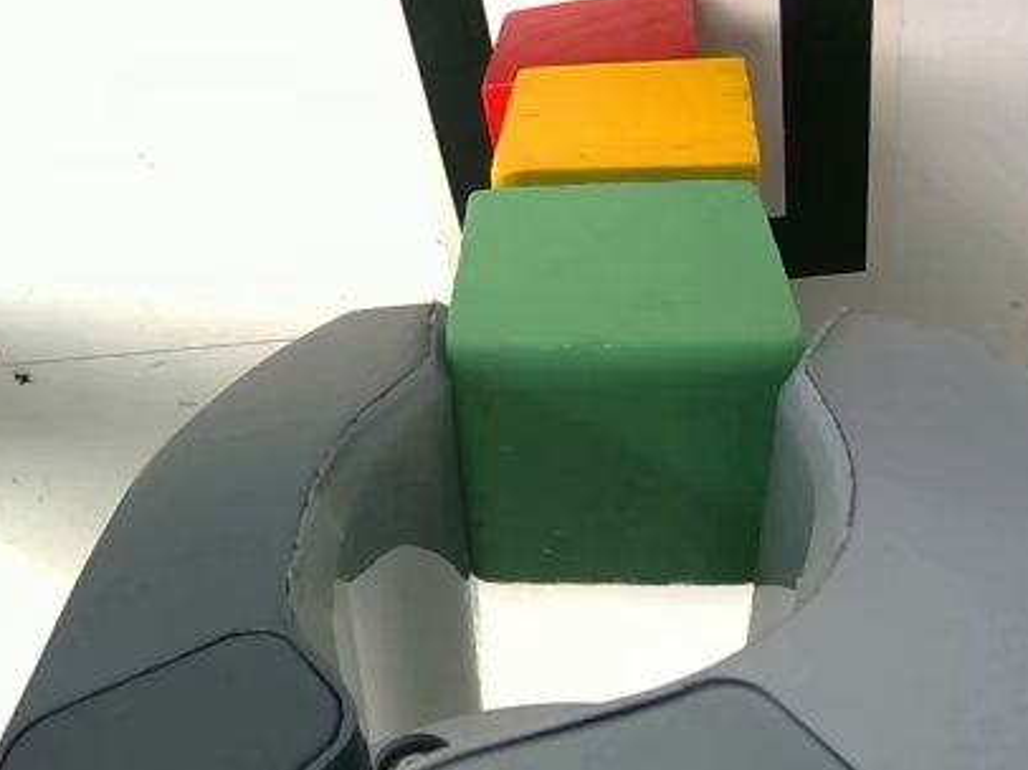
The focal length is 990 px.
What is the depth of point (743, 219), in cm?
12.0
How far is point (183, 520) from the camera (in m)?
0.087
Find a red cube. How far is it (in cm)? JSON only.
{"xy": [636, 26], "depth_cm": 19.6}
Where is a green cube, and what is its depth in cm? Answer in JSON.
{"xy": [624, 328], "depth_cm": 10.4}
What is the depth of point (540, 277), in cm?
11.4
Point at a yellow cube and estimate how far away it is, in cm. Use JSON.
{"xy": [669, 120], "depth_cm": 15.0}
